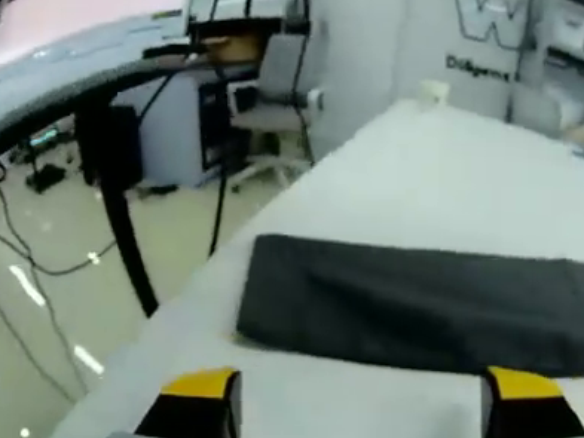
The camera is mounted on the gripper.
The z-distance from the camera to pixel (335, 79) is 2.3 meters.
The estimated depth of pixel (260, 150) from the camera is 2.1 meters.
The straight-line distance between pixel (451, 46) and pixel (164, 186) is 2.4 meters.
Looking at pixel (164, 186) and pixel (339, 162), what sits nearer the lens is pixel (339, 162).
